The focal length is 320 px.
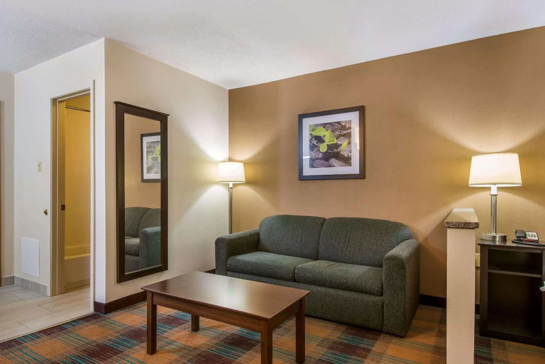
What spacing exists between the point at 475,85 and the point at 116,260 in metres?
3.67

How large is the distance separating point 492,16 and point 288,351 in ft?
9.71

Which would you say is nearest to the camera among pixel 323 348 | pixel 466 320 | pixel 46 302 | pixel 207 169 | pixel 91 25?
pixel 466 320

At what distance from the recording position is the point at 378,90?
342 centimetres

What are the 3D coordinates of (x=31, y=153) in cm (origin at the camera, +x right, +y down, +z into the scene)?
(-275, -33, 370)

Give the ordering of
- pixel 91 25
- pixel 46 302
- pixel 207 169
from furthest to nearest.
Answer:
1. pixel 207 169
2. pixel 46 302
3. pixel 91 25

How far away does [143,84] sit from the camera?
331cm

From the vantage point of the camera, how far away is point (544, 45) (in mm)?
2727

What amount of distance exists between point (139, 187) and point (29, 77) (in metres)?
1.98

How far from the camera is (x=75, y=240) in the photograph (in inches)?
161

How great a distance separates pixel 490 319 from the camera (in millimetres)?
2600

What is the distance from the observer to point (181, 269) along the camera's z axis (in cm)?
375

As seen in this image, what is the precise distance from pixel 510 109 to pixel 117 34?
138 inches

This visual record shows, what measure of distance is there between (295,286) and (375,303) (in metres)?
0.73

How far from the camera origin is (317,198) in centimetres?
377

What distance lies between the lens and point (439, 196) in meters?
3.11

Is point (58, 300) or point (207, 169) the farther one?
point (207, 169)

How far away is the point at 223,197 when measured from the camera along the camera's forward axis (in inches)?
172

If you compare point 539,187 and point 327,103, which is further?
point 327,103

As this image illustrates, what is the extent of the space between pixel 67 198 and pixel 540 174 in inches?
197

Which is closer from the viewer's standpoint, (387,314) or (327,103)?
(387,314)

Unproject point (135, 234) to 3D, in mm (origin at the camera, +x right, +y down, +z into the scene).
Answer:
(-1345, 517, 3184)

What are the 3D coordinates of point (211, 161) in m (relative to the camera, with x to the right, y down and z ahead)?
(-0.79, -0.26, 4.18)
